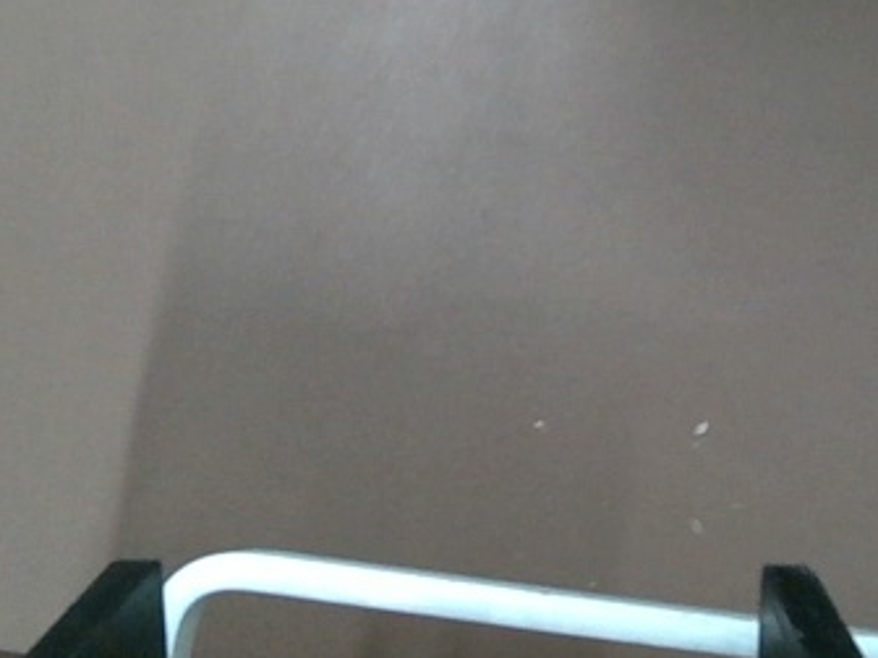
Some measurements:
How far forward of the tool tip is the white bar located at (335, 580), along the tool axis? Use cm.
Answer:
about 7.1cm
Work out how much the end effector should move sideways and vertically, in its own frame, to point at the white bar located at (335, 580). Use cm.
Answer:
left: 3.4cm, down: 2.4cm
